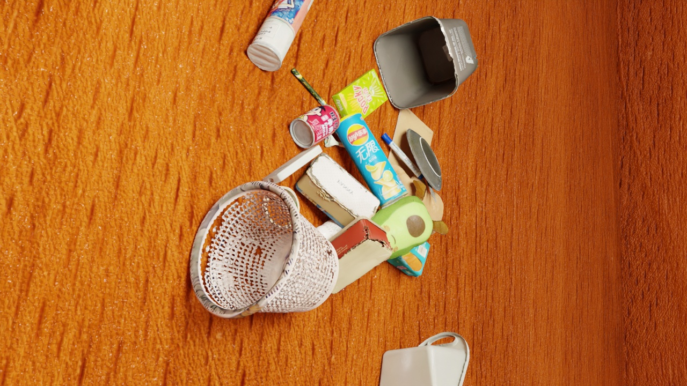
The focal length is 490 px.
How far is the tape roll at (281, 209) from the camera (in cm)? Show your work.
Edges: (280, 185), (280, 228)
Actual size across the view ≈ 8.5 cm
Size in pixels = 228 − 185 = 43 px
Distance = focal length × actual size ÷ size in pixels = 490 × 8.5 ÷ 43 = 96.9 cm
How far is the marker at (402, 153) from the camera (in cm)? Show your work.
Edges: (382, 134), (422, 178)
Actual size across the view ≈ 14.8 cm
Size in pixels = √((422 − 382)² + (178 − 134)²) = 59 px
Distance = focal length × actual size ÷ size in pixels = 490 × 14.8 ÷ 59 = 122.9 cm
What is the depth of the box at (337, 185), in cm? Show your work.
Edges: (309, 164), (371, 217)
Actual size across the view ≈ 16.9 cm
Size in pixels = √((371 − 309)² + (217 − 164)²) = 82 px
Distance = focal length × actual size ÷ size in pixels = 490 × 16.9 ÷ 82 = 101.0 cm
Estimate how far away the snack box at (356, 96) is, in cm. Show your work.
Edges: (339, 113), (381, 83)
Actual size across the view ≈ 12.3 cm
Size in pixels = √((381 − 339)² + (113 − 83)²) = 52 px
Distance = focal length × actual size ÷ size in pixels = 490 × 12.3 ÷ 52 = 115.9 cm
